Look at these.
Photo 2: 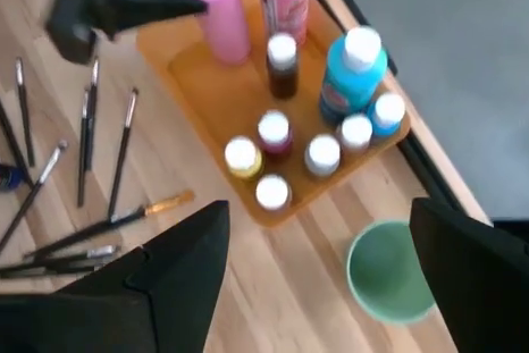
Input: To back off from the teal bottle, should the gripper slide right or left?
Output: Left
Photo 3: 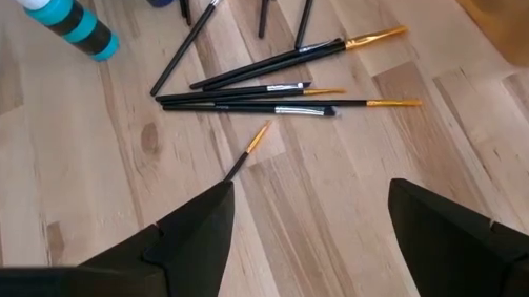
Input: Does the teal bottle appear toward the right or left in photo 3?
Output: Left
